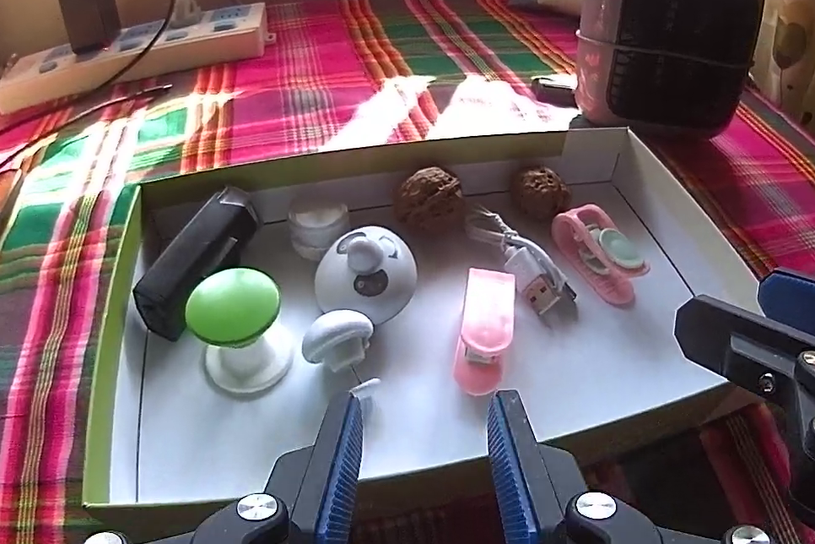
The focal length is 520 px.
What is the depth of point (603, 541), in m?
0.07
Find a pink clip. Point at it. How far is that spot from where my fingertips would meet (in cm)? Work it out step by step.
Where the fingertips would meet: at (422, 409), depth ≈ 13.1 cm
Pink clip: at (491, 292), depth ≈ 18.2 cm
Forward = object depth - fingertip depth = 18.2 - 13.1 = 5.1 cm
Right of the fingertips ≈ 2.4 cm
Down from the fingertips ≈ -2.8 cm
Total distance = √(forward² + right² + down²) = √(5.1² + 2.4² + (-2.8)²) = 6.3 cm
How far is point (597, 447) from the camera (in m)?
0.15
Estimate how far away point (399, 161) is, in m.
0.23
